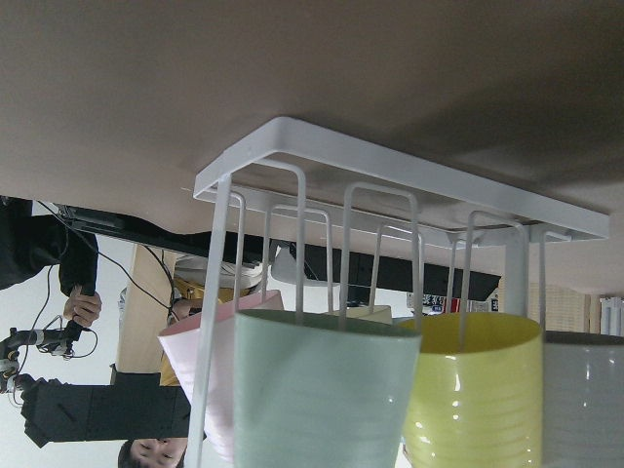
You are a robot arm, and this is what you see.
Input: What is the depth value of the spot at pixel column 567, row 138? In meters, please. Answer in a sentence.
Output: Its depth is about 0.171 m.
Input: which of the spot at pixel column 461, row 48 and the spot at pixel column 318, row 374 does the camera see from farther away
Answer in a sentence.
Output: The spot at pixel column 318, row 374 is the more distant one.
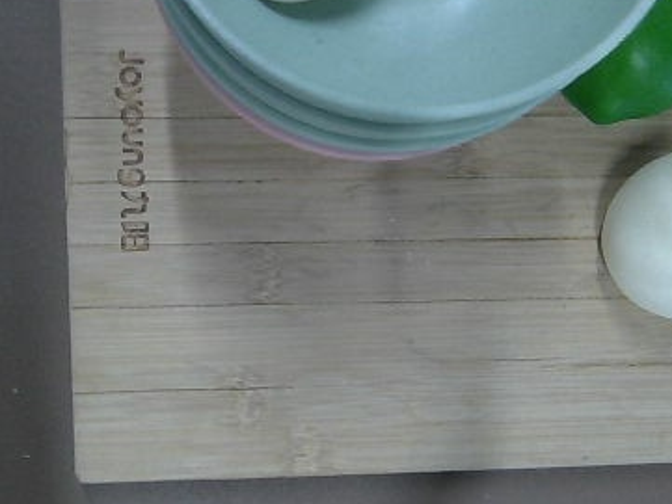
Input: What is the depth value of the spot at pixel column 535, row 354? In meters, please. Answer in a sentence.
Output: Its depth is about 0.325 m.
